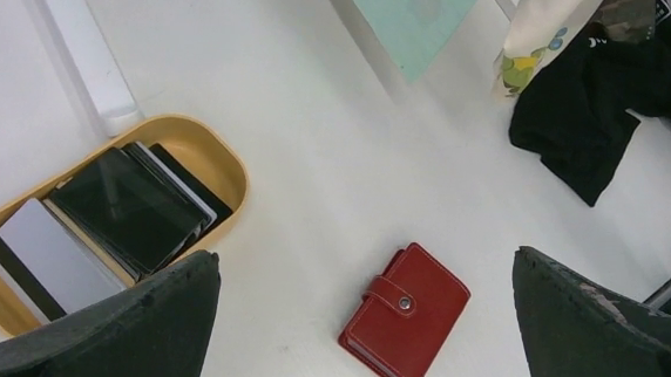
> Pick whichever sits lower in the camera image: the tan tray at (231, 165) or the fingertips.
the fingertips
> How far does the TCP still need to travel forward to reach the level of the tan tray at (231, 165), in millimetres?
200
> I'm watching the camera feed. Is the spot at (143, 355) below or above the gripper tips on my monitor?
below
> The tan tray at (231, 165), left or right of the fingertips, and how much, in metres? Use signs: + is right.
-0.109
